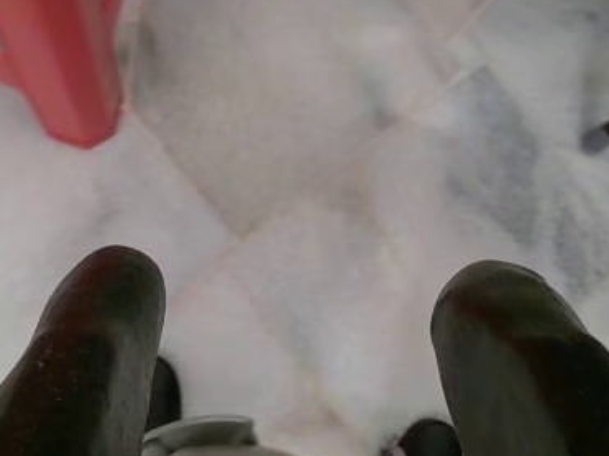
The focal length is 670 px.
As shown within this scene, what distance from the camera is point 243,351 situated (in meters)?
0.636

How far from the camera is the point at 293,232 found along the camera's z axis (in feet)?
2.185

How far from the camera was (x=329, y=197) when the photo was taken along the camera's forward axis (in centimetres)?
68.1

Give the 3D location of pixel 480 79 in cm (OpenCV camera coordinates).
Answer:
(18.6, -15.8, 74.4)

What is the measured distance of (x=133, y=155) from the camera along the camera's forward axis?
640 mm

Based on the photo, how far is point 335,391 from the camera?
0.650m

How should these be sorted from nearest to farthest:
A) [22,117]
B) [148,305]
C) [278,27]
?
[148,305] < [22,117] < [278,27]

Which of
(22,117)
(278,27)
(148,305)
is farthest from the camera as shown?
(278,27)

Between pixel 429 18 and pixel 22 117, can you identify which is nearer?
pixel 22 117

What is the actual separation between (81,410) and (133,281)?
0.109ft

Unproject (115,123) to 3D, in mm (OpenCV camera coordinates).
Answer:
(-182, -99, 635)

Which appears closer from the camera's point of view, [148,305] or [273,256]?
[148,305]

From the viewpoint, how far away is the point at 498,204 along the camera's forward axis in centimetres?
72.4

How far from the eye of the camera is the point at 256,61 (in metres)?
0.686

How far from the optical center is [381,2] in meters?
0.731

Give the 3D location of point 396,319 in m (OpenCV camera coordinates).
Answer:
(0.090, 0.092, 0.677)

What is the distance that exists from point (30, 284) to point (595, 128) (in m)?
0.617

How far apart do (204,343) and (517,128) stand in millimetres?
406

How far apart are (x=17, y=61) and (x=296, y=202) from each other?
294 mm

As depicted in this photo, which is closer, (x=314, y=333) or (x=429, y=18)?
(x=314, y=333)

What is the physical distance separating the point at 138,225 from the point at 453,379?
0.563m

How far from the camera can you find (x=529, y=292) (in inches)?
3.67

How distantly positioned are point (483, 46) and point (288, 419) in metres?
0.448
